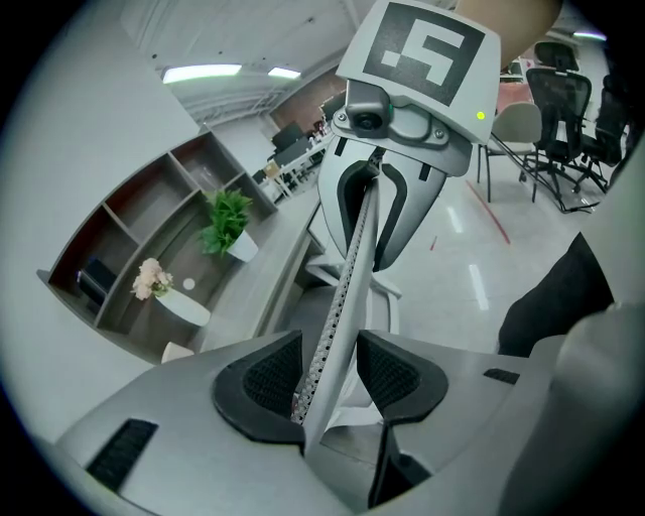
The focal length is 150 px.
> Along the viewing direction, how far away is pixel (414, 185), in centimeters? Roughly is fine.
10cm.
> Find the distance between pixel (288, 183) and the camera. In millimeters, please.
3918mm.
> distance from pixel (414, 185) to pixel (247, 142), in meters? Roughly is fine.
5.14m.
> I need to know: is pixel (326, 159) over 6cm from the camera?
Yes.
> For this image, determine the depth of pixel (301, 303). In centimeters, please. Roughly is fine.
87cm.
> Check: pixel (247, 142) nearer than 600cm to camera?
Yes.
